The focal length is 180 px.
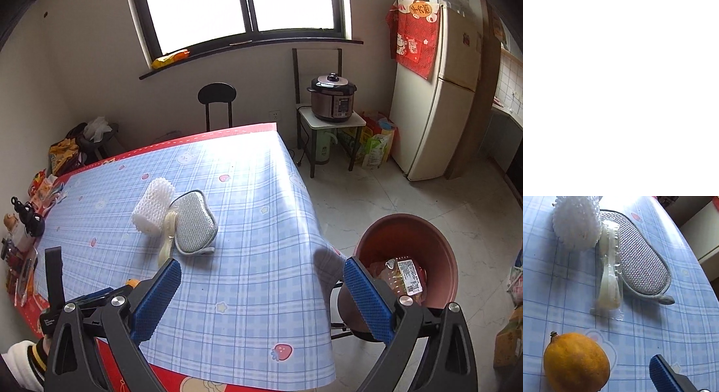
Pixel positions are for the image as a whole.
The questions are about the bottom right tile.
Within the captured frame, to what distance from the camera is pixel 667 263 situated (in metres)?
0.331

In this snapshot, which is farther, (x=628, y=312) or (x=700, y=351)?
(x=700, y=351)

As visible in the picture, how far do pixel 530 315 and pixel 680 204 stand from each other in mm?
1826

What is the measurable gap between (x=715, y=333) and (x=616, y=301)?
0.215 metres

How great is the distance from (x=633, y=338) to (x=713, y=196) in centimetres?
178.4

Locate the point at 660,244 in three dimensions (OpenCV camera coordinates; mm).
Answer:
(82, -100, 351)

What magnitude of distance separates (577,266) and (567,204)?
0.241 feet

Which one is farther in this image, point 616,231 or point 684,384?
point 616,231

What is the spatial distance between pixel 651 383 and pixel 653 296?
0.108 m

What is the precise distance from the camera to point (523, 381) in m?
0.117

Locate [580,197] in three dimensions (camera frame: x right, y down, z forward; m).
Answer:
(-0.034, -0.094, 0.154)

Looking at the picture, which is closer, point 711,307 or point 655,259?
point 655,259

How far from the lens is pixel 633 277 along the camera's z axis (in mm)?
226

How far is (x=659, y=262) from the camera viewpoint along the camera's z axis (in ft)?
0.864

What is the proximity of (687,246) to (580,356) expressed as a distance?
366 mm

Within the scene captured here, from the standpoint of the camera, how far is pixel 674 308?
28.1 centimetres

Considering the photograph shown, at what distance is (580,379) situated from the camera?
10.7 cm

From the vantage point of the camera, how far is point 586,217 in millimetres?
166

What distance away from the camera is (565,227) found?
6.52 inches

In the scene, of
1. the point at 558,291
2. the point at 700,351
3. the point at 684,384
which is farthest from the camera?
the point at 700,351

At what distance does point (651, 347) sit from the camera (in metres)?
0.216

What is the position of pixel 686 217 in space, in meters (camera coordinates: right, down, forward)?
(0.733, -0.813, 1.727)

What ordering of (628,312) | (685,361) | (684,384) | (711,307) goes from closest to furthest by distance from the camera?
(684,384), (628,312), (685,361), (711,307)
